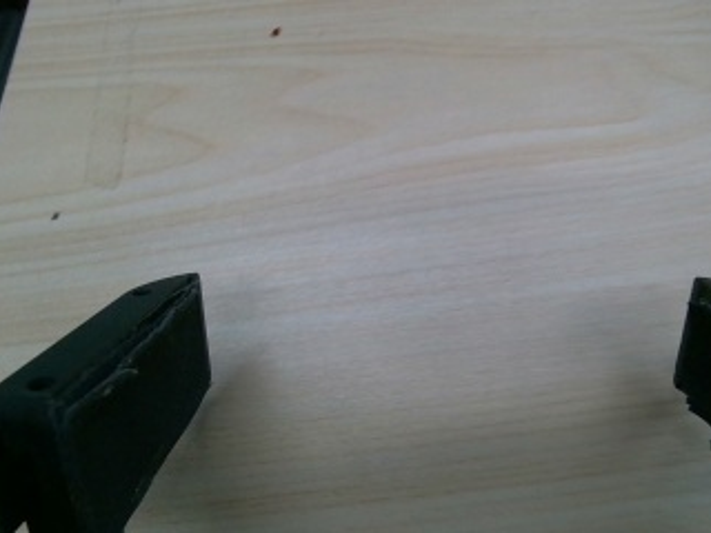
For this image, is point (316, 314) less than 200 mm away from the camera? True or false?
True
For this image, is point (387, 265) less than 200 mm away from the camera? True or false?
True
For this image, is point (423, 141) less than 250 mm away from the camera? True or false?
True
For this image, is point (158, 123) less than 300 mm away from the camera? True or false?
True
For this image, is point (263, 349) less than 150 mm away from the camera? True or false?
True
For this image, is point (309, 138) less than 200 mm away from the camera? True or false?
True
